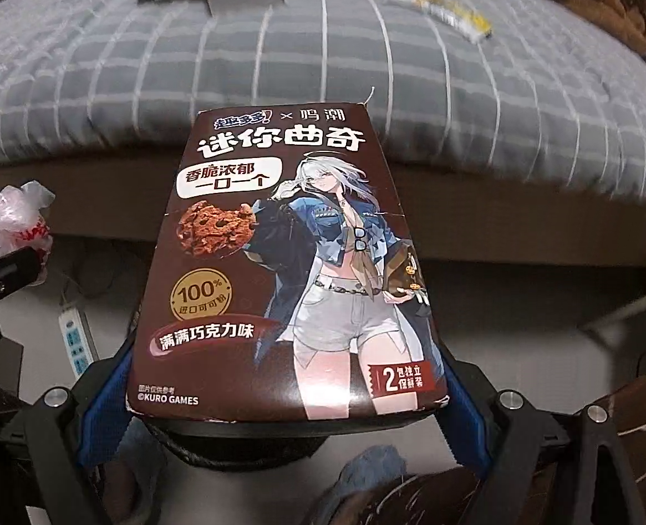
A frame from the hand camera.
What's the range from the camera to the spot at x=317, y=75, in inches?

8.8 in

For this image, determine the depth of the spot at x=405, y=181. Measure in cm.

31.3 cm

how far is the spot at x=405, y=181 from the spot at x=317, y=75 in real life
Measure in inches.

5.3 in

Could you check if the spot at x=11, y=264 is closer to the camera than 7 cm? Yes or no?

no

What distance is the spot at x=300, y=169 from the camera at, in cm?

13.2 cm

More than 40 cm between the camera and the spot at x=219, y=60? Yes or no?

no

